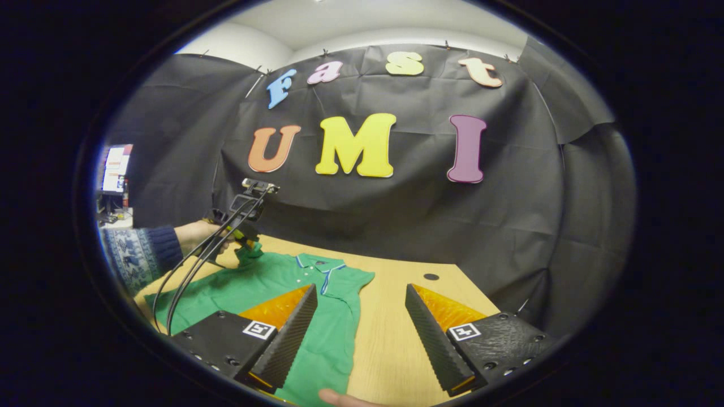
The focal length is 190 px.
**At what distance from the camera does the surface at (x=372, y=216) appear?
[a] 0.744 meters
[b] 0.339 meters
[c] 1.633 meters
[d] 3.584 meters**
[a]

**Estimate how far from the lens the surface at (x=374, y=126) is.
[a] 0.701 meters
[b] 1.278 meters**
[a]

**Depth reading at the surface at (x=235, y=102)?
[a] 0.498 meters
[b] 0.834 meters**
[b]

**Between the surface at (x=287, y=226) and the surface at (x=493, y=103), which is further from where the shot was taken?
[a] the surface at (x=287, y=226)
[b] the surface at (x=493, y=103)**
[a]

